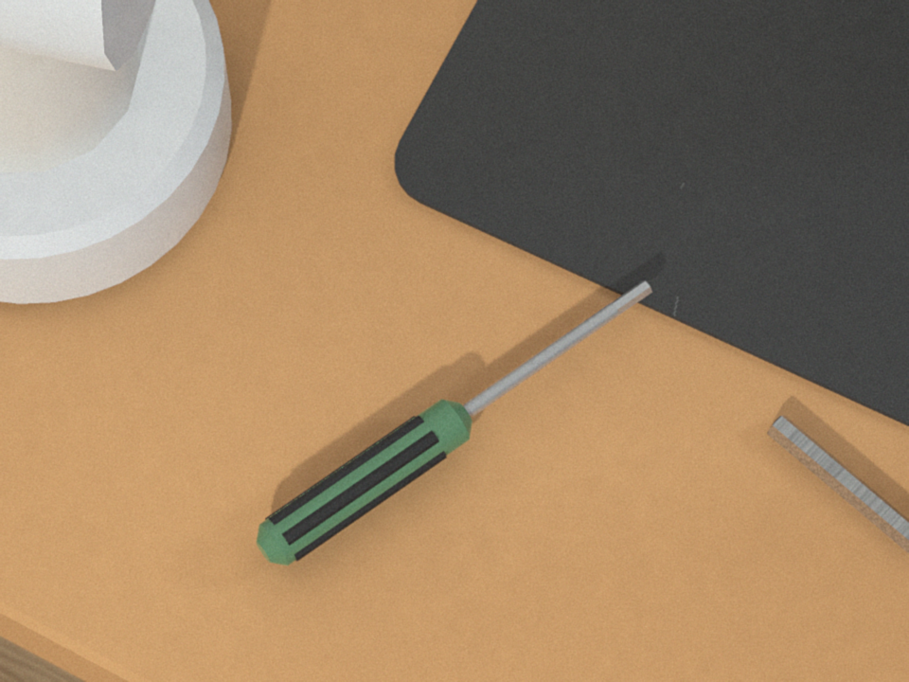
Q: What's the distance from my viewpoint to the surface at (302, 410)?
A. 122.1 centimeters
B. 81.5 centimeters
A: B
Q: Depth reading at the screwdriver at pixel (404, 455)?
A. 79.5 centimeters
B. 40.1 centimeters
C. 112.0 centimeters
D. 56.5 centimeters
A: A
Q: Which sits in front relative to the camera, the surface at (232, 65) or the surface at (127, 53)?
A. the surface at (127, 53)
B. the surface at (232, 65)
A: A
